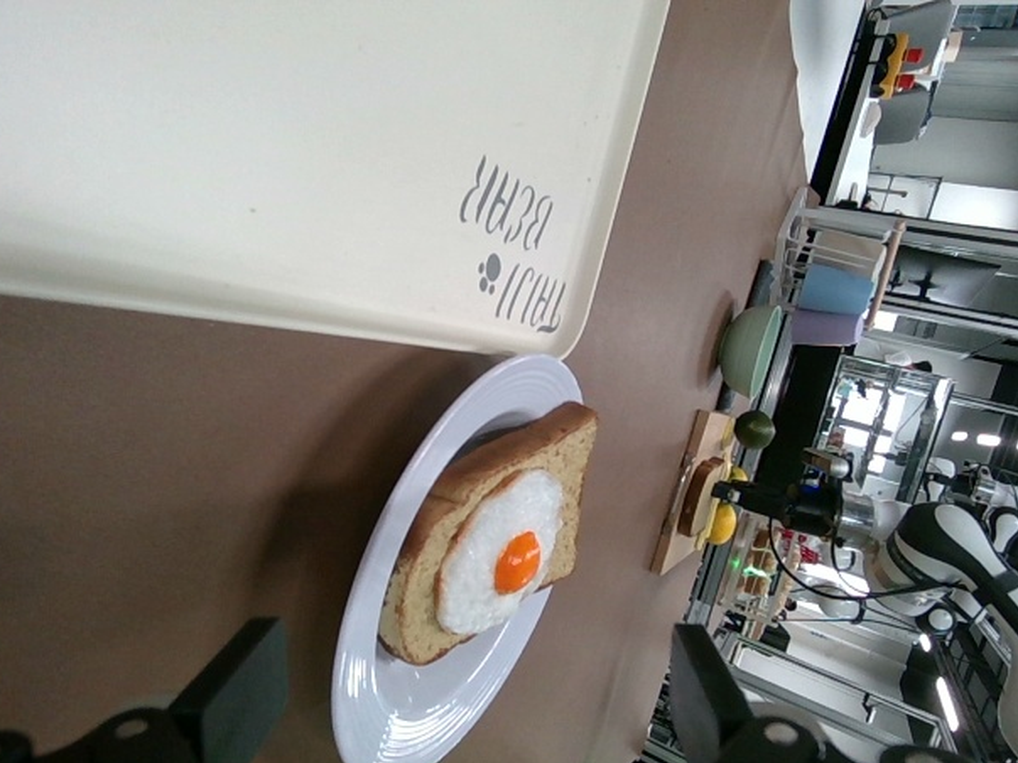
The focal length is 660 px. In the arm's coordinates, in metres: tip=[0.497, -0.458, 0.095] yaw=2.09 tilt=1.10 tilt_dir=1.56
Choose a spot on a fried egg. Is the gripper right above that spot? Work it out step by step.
Fried egg: at (498, 557)
Where the gripper would land: (208, 525)
Error right in the image ≈ 0.108 m
Error up in the image ≈ -0.088 m
Image right, in the arm's axes = (cos(yaw), sin(yaw)) = (cos(2.09), sin(2.09)) = (-0.496, 0.868)
Image up, in the arm's axes = (-sin(yaw), cos(yaw)) = (-0.868, -0.496)
Move = error right × image right + error up × image up = 0.108 × (-0.496, 0.868) + (-0.088) × (-0.868, -0.496) = (0.023, 0.137) m
Goal = tip + move = (0.497, -0.458) + (0.023, 0.137) = (0.520, -0.321) m
Length of the move = √(0.023² + 0.137²) = 0.139 m
Lined up (within 0.02 m)? 0.139 ≥ 0.02, so no
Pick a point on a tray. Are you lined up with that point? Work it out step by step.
Tray: at (367, 169)
Where the gripper would land: (208, 525)
Error right in the image ≈ 0.091 m
Error up in the image ≈ 0.092 m
Image right, in the arm's axes = (cos(yaw), sin(yaw)) = (cos(2.09), sin(2.09)) = (-0.496, 0.868)
Image up, in the arm's axes = (-sin(yaw), cos(yaw)) = (-0.868, -0.496)
Move = error right × image right + error up × image up = 0.091 × (-0.496, 0.868) + 0.092 × (-0.868, -0.496) = (-0.125, 0.033) m
Goal = tip + move = (0.497, -0.458) + (-0.125, 0.033) = (0.372, -0.425) m
Length of the move = √((-0.125)² + 0.033²) = 0.129 m
Lined up (within 0.02 m)? 0.129 ≥ 0.02, so no
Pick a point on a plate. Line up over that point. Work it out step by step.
Plate: at (400, 713)
Where the gripper would land: (208, 525)
Error right in the image ≈ 0.046 m
Error up in the image ≈ -0.144 m
Image right, in the arm's axes = (cos(yaw), sin(yaw)) = (cos(2.09), sin(2.09)) = (-0.496, 0.868)
Image up, in the arm's axes = (-sin(yaw), cos(yaw)) = (-0.868, -0.496)
Move = error right × image right + error up × image up = 0.046 × (-0.496, 0.868) + (-0.144) × (-0.868, -0.496) = (0.102, 0.111) m
Goal = tip + move = (0.497, -0.458) + (0.102, 0.111) = (0.599, -0.347) m
Length of the move = √(0.102² + 0.111²) = 0.151 m
Lined up before moving (within 0.02 m)? 0.151 ≥ 0.02, so no
